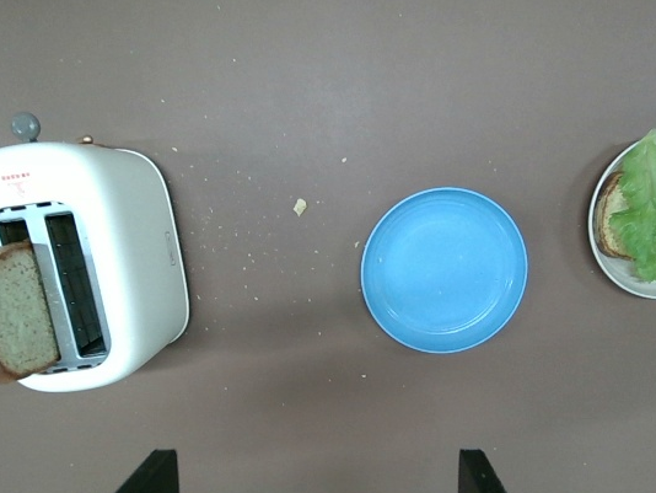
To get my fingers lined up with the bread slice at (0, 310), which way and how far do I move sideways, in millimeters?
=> 261 millimeters to the left.
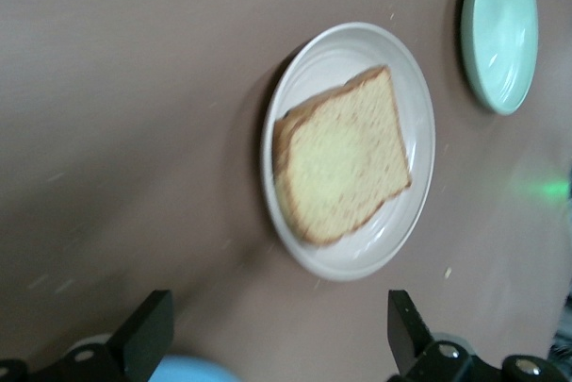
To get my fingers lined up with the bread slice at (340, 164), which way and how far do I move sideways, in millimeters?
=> 37 millimeters to the right.
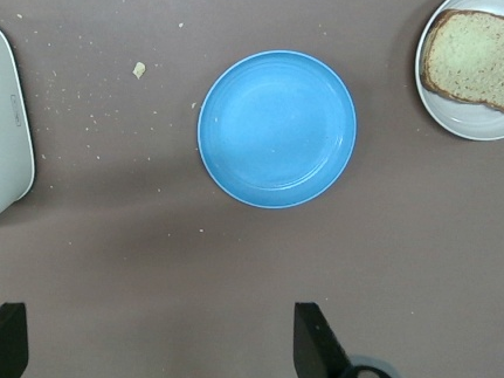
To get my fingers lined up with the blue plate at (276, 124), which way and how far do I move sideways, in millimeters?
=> 119 millimeters to the right.
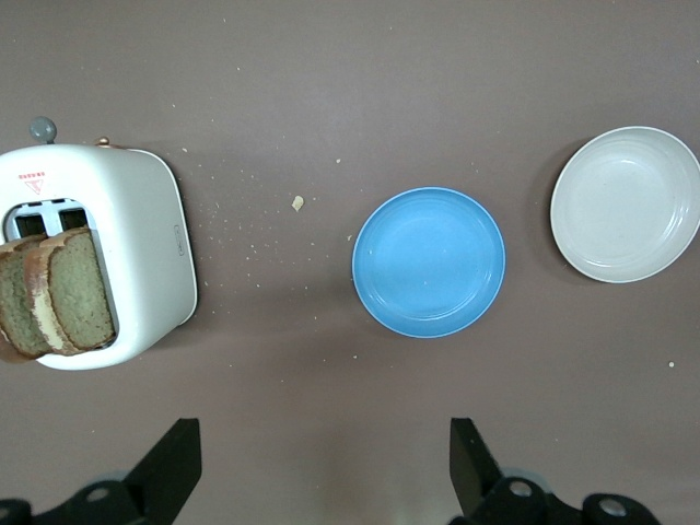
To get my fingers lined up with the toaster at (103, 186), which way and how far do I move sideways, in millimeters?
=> 225 millimeters to the left.
